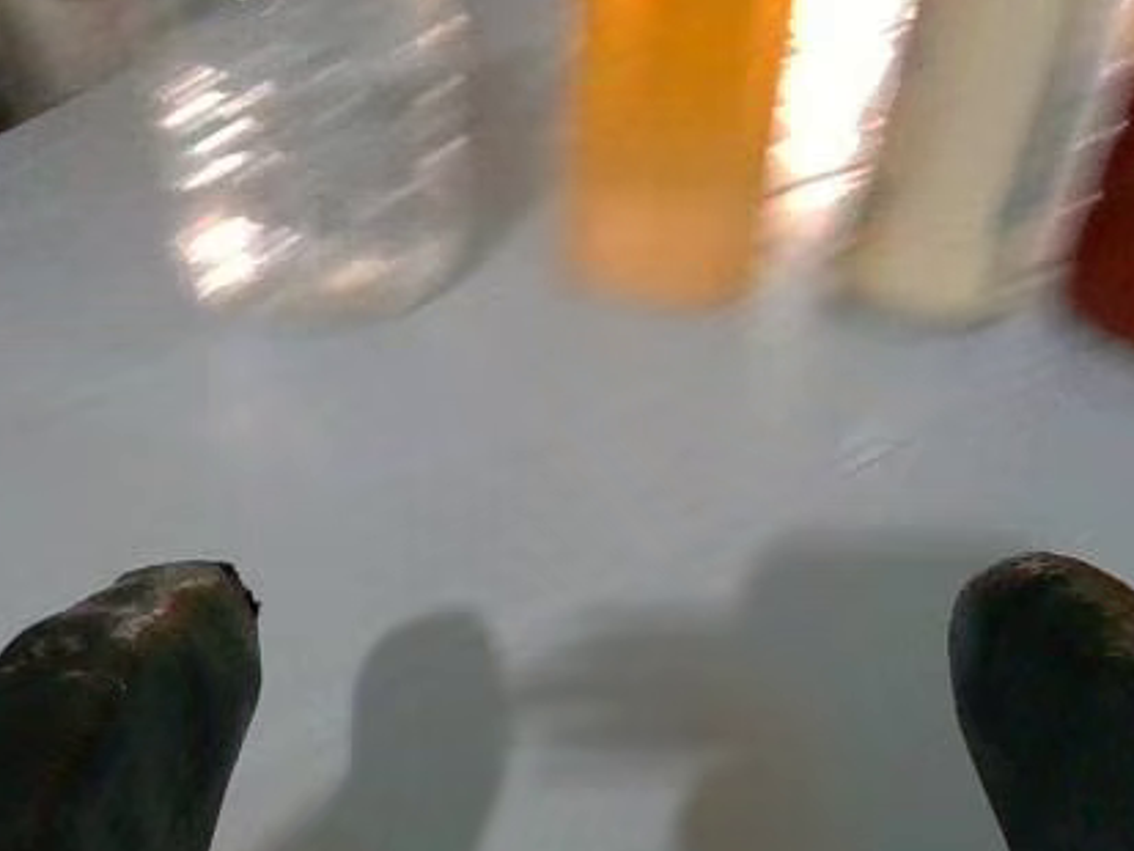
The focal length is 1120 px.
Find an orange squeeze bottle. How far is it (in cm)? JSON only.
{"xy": [679, 102], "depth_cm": 22.3}
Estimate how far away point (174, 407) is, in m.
0.220
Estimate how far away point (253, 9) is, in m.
0.194
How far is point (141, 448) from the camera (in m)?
0.209
